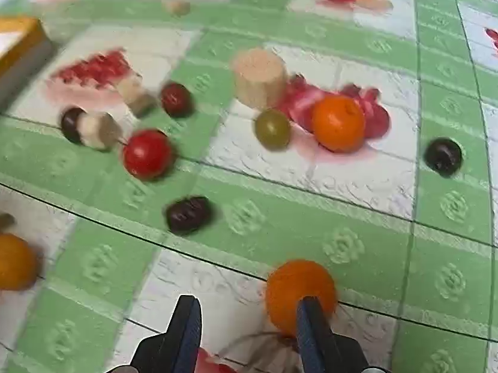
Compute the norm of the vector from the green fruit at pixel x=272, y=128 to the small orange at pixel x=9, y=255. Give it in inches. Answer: ~7 in
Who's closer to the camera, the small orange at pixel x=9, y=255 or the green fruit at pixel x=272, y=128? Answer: the small orange
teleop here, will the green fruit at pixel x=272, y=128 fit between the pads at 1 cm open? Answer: no
